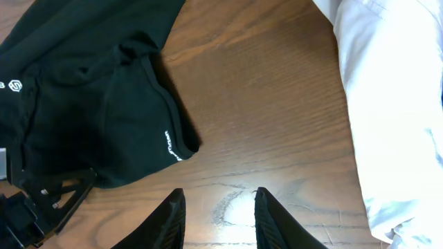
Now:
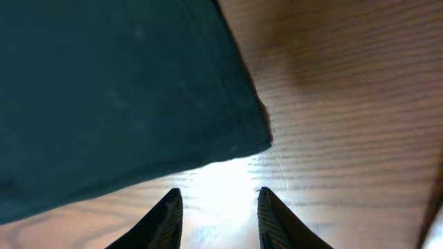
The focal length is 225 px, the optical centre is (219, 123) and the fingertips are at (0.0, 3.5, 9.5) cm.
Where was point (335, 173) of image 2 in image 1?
[297, 142]
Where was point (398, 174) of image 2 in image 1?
[330, 136]
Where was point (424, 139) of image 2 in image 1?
[335, 112]
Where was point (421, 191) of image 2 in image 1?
[347, 144]
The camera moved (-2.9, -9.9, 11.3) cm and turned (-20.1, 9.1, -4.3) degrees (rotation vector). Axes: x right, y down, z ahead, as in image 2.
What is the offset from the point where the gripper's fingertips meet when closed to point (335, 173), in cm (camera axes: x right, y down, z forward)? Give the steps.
Same point in image 1: (297, 142)
Lens distortion: small
With the camera's turn undone = (297, 142) rotated by (20.1, -9.1, 4.3) degrees = (261, 67)
Disparity in y = 67 - 173 = -106 px
Pixels from centre = 67 - 123 = -56 px
Depth = (focal length * move down - pixels from centre * move ahead) / disparity = (225 * (-9.9) - (-56) * 11.3) / (-106) = (-2227.5 - (-632.8)) / (-106) = -1594.7 / (-106) = 15.0 cm
Right of the camera = (x - centre x) * depth / focal length = (335 - 219) * 15.0 / 225 = 7.7 cm
Down from the camera = (y - centre y) * depth / focal length = (173 - 123) * 15.0 / 225 = 3.3 cm
From the fingertips = (right, down, depth) - fingertips = (7.7, 3.3, 15.0) - (0.0, 3.5, 9.5) = (7.7, -0.2, 5.5) cm
Would closing now pinch that exact spot? no
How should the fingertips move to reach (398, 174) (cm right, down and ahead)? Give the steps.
Same point in image 1: (330, 136)
Lens distortion: small
With the camera's turn undone = (330, 136) rotated by (20.1, -9.1, 4.3) degrees = (293, 64)
Disparity in y = 64 - 174 = -110 px
Pixels from centre = 64 - 123 = -59 px
Depth = (focal length * move down - pixels from centre * move ahead) / disparity = (225 * (-9.9) - (-59) * 11.3) / (-110) = (-2227.5 - (-666.7)) / (-110) = -1560.8 / (-110) = 14.2 cm
Right of the camera = (x - centre x) * depth / focal length = (398 - 219) * 14.2 / 225 = 11.3 cm
Down from the camera = (y - centre y) * depth / focal length = (174 - 123) * 14.2 / 225 = 3.2 cm
From the fingertips = (right, down, depth) - fingertips = (11.3, 3.2, 14.2) - (0.0, 3.5, 9.5) = (11.3, -0.3, 4.7) cm
Would closing now pinch that exact spot? no
